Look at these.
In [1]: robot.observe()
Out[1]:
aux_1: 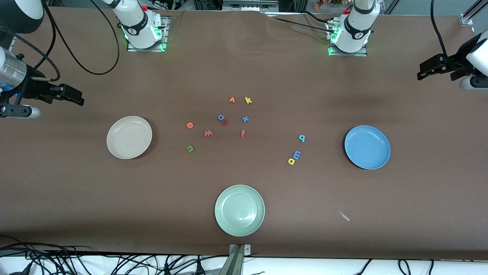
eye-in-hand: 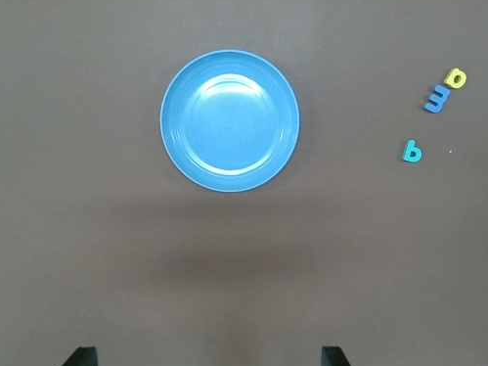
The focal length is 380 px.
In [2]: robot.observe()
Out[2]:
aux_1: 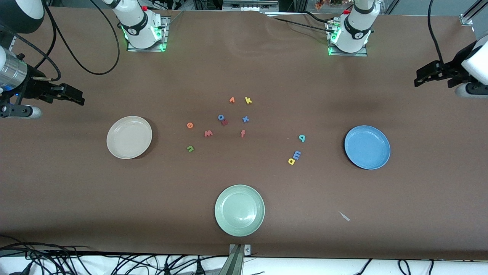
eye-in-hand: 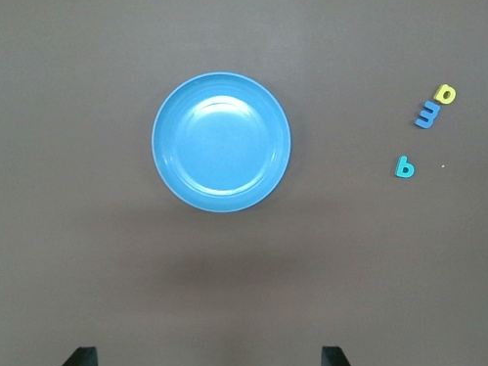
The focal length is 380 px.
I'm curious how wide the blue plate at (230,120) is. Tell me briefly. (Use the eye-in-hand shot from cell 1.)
Roughly 0.199 meters.
